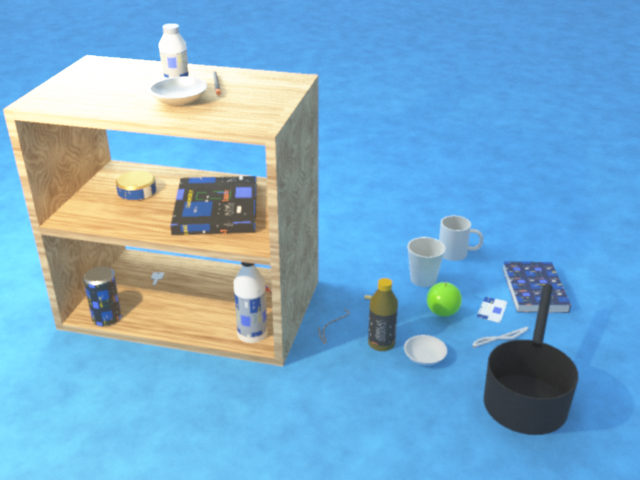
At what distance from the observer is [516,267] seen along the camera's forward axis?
184.8cm

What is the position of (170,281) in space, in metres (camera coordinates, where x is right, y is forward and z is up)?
(-0.362, 1.807, -0.101)

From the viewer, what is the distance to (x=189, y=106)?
141.2cm

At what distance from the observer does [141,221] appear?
1.550 meters

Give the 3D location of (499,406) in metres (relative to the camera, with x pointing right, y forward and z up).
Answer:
(0.341, 1.419, -0.317)

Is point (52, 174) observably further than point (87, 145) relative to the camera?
No

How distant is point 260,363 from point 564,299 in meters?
0.723

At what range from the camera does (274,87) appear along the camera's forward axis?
149.7 cm

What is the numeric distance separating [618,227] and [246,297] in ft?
3.638

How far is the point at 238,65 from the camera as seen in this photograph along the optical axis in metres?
3.177

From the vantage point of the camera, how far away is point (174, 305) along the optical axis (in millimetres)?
1726

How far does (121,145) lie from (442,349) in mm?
1407

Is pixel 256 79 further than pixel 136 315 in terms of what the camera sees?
No

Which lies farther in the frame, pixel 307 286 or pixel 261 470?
pixel 307 286

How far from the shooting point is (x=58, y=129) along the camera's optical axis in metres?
1.555

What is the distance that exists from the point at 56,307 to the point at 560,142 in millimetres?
1716

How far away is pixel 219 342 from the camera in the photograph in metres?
1.614

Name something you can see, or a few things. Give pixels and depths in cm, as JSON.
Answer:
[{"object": "box", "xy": [215, 206], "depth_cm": 155.4}]
